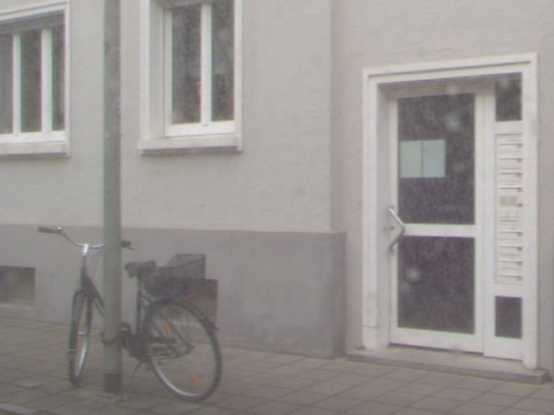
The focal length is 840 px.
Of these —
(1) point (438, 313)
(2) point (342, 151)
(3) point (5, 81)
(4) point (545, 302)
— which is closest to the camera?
(4) point (545, 302)

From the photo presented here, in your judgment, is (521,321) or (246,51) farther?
(246,51)

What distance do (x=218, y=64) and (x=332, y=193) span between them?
2.02 meters

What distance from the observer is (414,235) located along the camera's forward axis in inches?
272

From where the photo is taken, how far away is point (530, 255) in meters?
6.06

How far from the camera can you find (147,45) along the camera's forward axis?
841cm

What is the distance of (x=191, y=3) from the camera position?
828cm

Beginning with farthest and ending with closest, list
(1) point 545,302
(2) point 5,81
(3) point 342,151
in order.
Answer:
(2) point 5,81 > (3) point 342,151 > (1) point 545,302

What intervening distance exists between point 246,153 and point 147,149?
3.82ft

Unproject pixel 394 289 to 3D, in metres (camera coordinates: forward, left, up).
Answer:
(7.03, -1.01, -0.67)

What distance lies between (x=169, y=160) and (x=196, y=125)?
0.42m

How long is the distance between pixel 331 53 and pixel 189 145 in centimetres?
171

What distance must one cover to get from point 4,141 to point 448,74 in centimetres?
586

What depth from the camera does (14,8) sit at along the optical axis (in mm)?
9707

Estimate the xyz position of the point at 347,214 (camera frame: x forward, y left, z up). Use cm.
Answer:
(710, -62, -6)

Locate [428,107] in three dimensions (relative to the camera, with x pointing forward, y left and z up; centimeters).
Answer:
(678, -126, 79)

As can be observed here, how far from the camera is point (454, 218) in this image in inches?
260

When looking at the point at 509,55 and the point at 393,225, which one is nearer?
the point at 509,55

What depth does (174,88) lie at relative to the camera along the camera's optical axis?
27.8ft

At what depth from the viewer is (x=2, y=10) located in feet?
32.3

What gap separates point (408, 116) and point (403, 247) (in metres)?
1.06

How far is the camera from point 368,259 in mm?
6939

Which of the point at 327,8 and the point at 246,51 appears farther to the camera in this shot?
the point at 246,51
